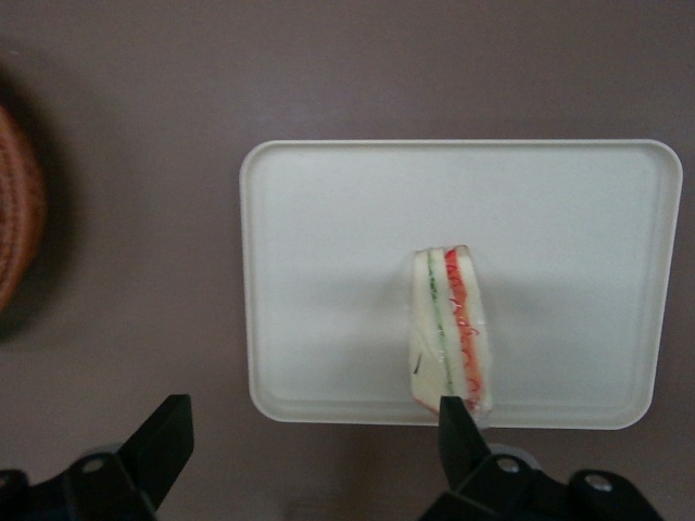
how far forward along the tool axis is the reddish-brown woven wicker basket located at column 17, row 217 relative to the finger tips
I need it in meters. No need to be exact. Roughly 0.19 m
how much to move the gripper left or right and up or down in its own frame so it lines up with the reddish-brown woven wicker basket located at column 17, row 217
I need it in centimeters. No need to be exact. 26 cm to the left; 6 cm up
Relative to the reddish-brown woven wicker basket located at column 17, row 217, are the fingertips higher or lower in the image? Lower
